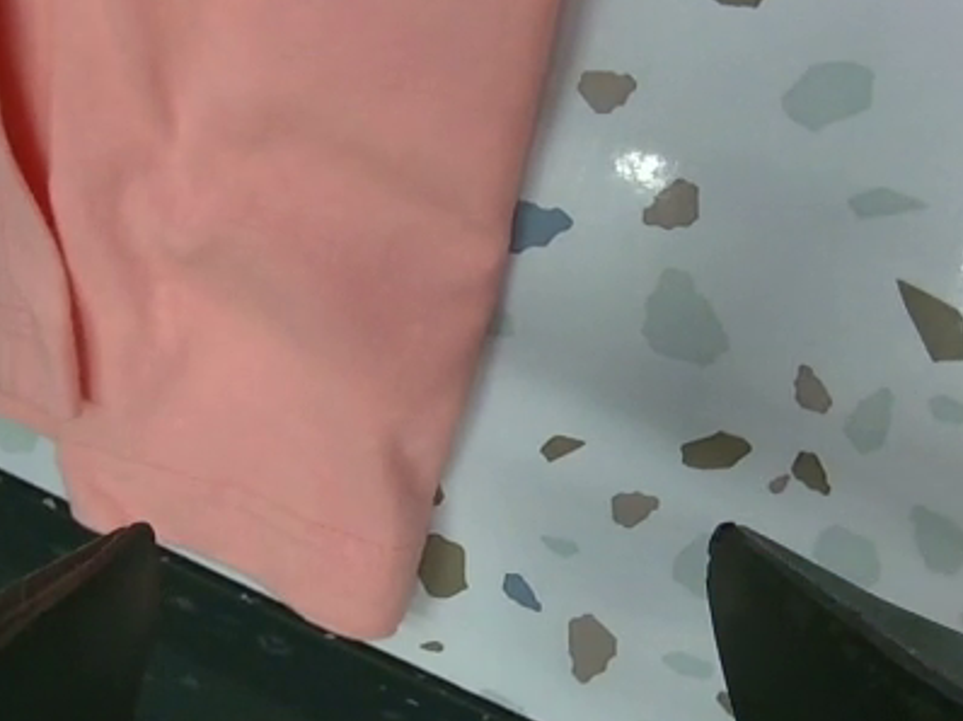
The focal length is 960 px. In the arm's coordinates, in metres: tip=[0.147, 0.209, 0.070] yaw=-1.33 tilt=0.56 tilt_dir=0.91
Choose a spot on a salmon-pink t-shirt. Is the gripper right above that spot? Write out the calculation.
Salmon-pink t-shirt: at (134, 134)
Spot straight below the gripper: (541, 397)
Offset right in the image: about -0.094 m
Offset up in the image: about 0.050 m
Image right, in the arm's axes = (cos(yaw), sin(yaw)) = (cos(-1.33), sin(-1.33)) = (0.238, -0.971)
Image up, in the arm's axes = (-sin(yaw), cos(yaw)) = (0.971, 0.238)
Move = offset right * image right + offset up * image up = -0.094 * (0.238, -0.971) + 0.050 * (0.971, 0.238) = (0.026, 0.103) m
Goal = tip + move = (0.147, 0.209) + (0.026, 0.103) = (0.173, 0.312) m
Distance to move = sqrt(0.026^2 + 0.103^2) = 0.106 m
Lined up (within 0.02 m)? 0.106 >= 0.02, so no
